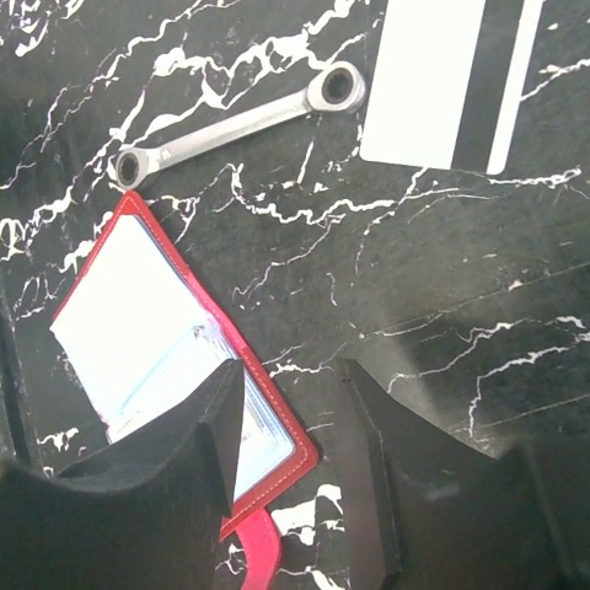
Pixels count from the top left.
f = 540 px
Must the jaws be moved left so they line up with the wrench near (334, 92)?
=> nope
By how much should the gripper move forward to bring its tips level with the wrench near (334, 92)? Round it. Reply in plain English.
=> Depth-wise, along the approach, the wrench near (334, 92) lies in front of the fingers by 4 in.
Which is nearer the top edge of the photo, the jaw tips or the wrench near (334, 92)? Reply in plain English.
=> The wrench near (334, 92) is nearer the top of the photo than the jaw tips.
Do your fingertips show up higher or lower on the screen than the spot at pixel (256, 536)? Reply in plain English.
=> In the image, the fingertips appear higher than the spot at pixel (256, 536).
